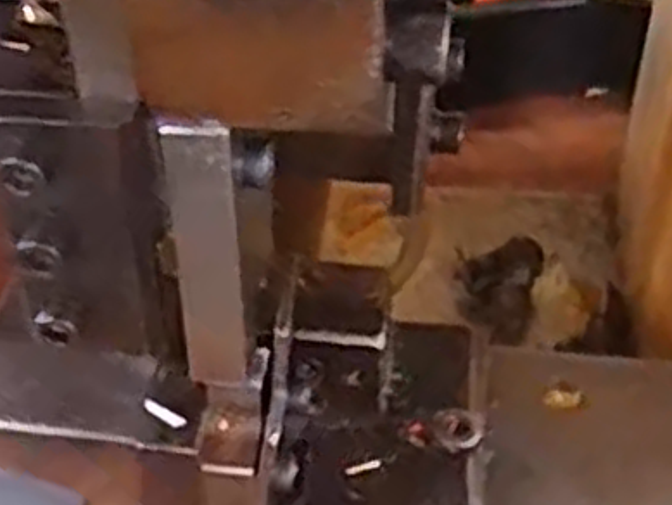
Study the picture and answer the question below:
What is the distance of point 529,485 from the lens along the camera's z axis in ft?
1.011

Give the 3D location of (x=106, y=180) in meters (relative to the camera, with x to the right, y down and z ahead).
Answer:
(-0.043, -0.013, 0.207)

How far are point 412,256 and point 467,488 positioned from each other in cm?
12.0

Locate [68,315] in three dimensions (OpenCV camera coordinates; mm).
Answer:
(-55, 13, 226)

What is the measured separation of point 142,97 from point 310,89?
0.030 m

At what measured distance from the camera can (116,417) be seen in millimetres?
273

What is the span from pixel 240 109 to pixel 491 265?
266 mm

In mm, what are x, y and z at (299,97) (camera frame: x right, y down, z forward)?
(-7, -26, 195)

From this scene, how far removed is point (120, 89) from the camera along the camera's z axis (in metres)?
0.199

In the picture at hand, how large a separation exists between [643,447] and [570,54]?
1.044 ft

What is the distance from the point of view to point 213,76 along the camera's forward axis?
7.64 inches

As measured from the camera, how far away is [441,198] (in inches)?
19.63

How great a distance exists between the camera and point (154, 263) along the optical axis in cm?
22.0

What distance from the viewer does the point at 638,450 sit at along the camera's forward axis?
1.035 feet

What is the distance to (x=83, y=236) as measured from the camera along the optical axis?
21.4 centimetres

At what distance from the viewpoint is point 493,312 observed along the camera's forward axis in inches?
17.38
